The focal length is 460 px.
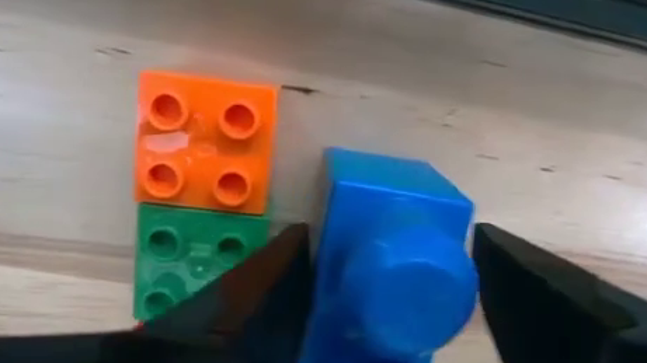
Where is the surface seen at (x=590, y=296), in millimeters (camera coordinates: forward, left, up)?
(67, -40, -17)

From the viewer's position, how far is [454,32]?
0.410ft

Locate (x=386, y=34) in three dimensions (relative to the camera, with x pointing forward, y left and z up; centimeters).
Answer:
(12.5, -1.8, 4.1)

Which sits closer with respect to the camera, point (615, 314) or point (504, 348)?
point (615, 314)

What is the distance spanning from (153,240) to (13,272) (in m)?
0.054

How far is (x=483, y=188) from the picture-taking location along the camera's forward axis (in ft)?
0.453

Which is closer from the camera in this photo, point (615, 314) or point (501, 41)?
point (615, 314)

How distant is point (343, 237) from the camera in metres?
0.094

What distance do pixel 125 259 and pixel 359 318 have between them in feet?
0.286

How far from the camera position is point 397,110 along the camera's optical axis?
131 mm

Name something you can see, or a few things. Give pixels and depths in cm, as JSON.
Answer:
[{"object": "green block", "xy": [191, 261], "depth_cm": 11.9}, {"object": "blue block", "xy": [388, 261], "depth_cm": 7.9}, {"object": "orange block", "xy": [208, 142], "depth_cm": 11.2}]

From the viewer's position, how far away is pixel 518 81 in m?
0.129

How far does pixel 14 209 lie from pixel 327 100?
9.4cm

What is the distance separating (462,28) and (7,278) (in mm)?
151

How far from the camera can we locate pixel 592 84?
130mm

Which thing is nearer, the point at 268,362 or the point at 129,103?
the point at 268,362

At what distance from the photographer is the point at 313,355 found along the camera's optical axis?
0.098 m

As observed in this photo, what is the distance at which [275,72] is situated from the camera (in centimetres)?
12.6
